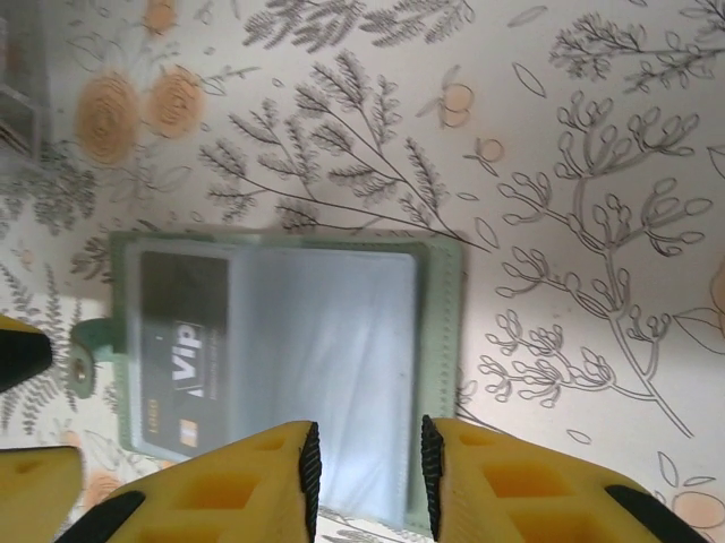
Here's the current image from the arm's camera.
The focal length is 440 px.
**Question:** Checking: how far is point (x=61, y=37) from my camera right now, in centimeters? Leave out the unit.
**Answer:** 20.8

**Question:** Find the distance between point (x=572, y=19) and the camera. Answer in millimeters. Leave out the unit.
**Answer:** 127

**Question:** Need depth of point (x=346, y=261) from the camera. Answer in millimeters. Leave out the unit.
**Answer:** 154

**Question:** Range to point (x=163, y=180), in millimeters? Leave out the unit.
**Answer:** 191

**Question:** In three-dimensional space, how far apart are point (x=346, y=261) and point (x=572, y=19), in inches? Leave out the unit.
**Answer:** 3.9

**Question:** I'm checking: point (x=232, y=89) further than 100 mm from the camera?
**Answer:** Yes.

